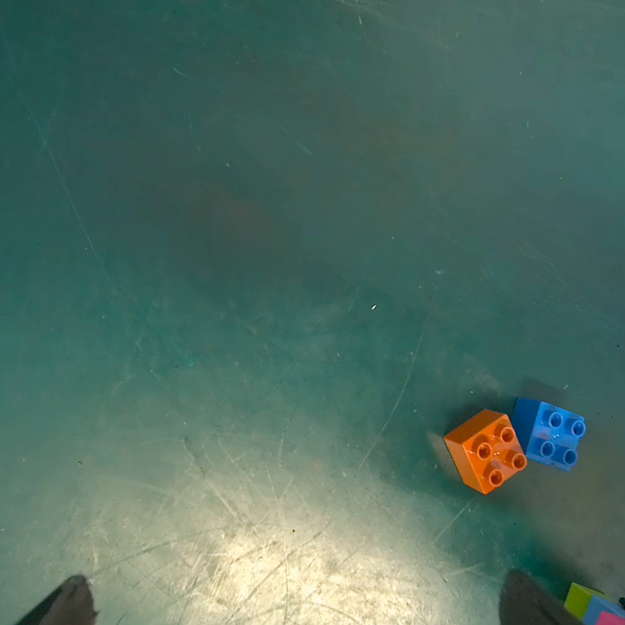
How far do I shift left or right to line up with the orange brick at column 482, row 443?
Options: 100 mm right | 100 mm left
100 mm right
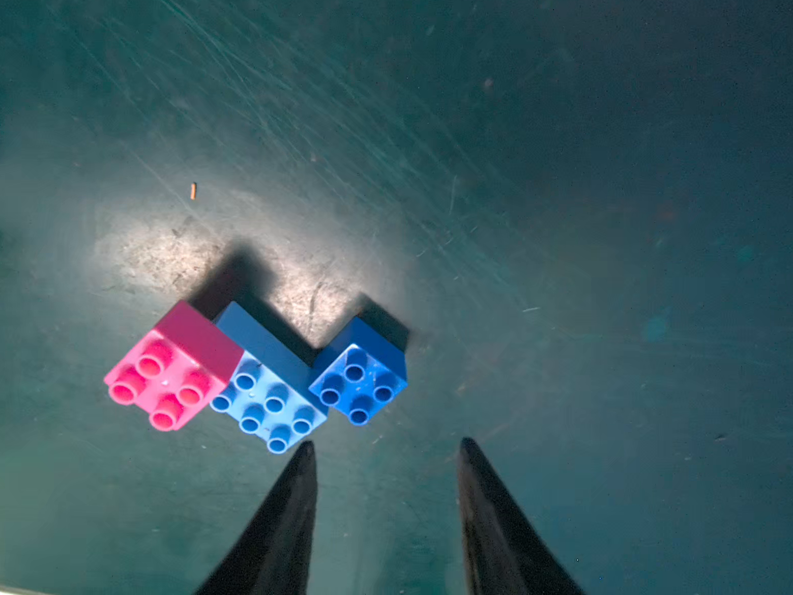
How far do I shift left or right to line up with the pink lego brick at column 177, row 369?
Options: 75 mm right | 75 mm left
75 mm left
